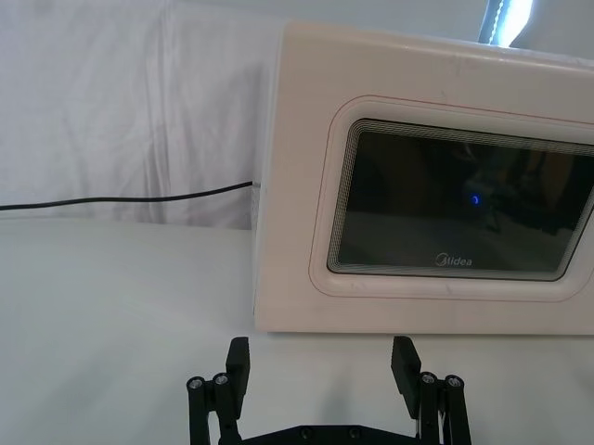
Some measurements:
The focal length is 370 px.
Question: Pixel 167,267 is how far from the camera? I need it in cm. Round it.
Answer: approximately 43 centimeters

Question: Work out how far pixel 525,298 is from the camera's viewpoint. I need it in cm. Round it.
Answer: approximately 34 centimeters

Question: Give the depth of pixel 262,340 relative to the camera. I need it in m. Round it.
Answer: approximately 0.33 meters

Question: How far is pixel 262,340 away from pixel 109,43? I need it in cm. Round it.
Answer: approximately 45 centimeters

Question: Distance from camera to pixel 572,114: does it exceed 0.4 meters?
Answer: no

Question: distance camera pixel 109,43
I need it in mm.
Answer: approximately 498 millimeters

